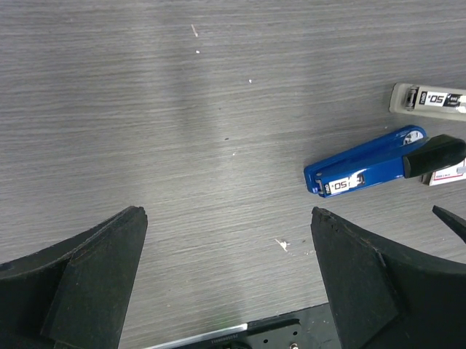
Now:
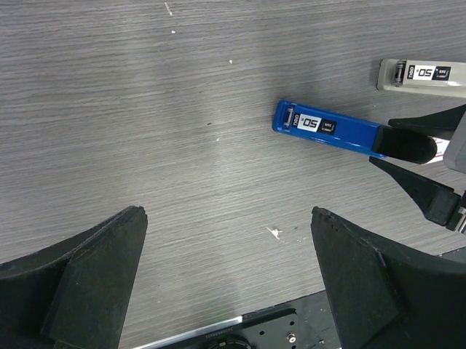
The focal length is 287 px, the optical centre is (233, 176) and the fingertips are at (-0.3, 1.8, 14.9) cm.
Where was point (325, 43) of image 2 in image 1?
[341, 66]
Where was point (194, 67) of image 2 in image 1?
[216, 85]
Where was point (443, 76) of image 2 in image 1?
[454, 103]
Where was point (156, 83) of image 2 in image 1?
[180, 99]
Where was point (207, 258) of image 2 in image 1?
[217, 266]
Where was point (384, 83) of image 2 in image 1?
[396, 106]
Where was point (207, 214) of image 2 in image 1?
[219, 224]
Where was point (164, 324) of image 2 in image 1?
[173, 328]
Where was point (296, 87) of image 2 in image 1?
[311, 107]
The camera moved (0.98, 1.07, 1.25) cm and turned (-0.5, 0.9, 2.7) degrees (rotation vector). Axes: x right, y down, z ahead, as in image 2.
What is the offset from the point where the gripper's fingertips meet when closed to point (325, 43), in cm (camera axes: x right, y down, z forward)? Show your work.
In image 1: (341, 66)
Lens distortion: small
Without the rotation = (341, 66) rotated by (0.5, -0.9, -2.7) degrees = (331, 59)
Parallax in y = 59 - 43 = 16 px
Pixels from centre = 59 - 176 = -117 px
Depth = (focal length · move down - pixels from centre · move ahead) / parallax = (287 · 1.07 - (-117) · 1.25) / 16 = (307.09 - (-146.25)) / 16 = 453.34 / 16 = 28.3 cm
Right of the camera ≈ 9.2 cm
Down from the camera ≈ -13.3 cm
From the fingertips = (right, down, depth) - fingertips = (9.2, -13.3, 28.3) - (-0.3, 1.8, 14.9) = (9.5, -15.1, 13.4) cm
Would closing now pinch that exact spot? no
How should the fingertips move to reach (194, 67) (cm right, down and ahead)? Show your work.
In image 1: (216, 85)
Lens distortion: small
Without the rotation = (216, 85) rotated by (0.5, -0.9, -2.7) degrees = (207, 83)
Parallax in y = 83 - 67 = 16 px
Pixels from centre = 83 - 176 = -93 px
Depth = (focal length · move down - pixels from centre · move ahead) / parallax = (287 · 1.07 - (-93) · 1.25) / 16 = (307.09 - (-116.25)) / 16 = 423.34 / 16 = 26.5 cm
Right of the camera = (x - centre x) · depth / focal length = (194 - 233) · 26.5 / 287 = -3.6 cm
Down from the camera = (y - centre y) · depth / focal length = (67 - 176) · 26.5 / 287 = -10.1 cm
From the fingertips = (right, down, depth) - fingertips = (-3.6, -10.1, 26.5) - (-0.3, 1.8, 14.9) = (-3.3, -11.9, 11.6) cm
Would closing now pinch that exact spot? no
